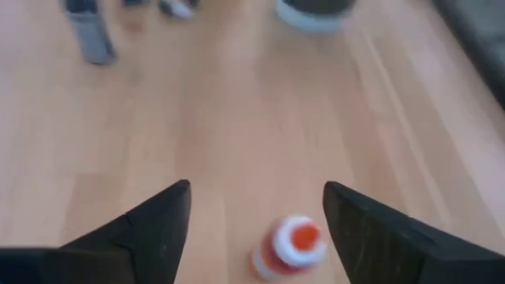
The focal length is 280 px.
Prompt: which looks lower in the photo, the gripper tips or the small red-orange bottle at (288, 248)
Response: The small red-orange bottle at (288, 248)

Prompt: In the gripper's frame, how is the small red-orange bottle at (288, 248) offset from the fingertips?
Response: 23 millimeters to the right; 55 millimeters down; 37 millimeters forward

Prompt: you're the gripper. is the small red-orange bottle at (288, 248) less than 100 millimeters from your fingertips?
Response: Yep

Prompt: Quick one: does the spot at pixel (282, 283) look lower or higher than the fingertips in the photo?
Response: Lower

